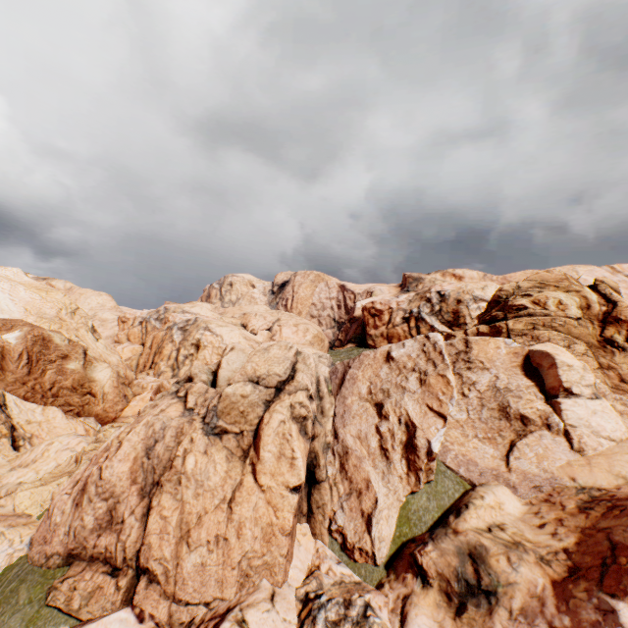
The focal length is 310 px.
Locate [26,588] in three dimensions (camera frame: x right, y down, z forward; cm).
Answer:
(-1073, 1022, 1170)

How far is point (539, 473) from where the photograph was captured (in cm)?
1117

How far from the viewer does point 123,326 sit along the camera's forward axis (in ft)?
249

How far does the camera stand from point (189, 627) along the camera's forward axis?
926 centimetres

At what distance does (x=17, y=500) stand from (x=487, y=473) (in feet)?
77.4

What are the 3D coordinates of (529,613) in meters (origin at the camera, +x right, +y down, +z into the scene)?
(4.98, 6.93, 7.26)

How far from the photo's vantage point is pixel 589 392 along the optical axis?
12.1 m

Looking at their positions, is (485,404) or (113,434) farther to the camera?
(113,434)

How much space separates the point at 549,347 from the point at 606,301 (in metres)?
5.05

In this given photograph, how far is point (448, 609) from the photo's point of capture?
8.33 metres

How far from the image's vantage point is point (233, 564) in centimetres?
1012

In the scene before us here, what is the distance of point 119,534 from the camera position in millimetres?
11695

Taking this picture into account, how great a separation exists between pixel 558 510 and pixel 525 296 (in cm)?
1063

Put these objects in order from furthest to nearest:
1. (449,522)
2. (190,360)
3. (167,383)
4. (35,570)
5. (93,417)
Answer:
(190,360) > (93,417) > (167,383) > (35,570) > (449,522)

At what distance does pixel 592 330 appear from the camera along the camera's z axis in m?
15.6

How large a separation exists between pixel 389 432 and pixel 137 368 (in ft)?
210

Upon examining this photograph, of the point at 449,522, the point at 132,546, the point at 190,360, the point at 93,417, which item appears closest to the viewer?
the point at 449,522

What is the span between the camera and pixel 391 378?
1381 centimetres

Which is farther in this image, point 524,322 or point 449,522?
point 524,322

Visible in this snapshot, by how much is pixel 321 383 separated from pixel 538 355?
9554 mm

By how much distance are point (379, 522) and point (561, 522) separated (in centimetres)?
530

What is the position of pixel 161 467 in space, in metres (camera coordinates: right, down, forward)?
(-6.29, 6.33, 12.95)
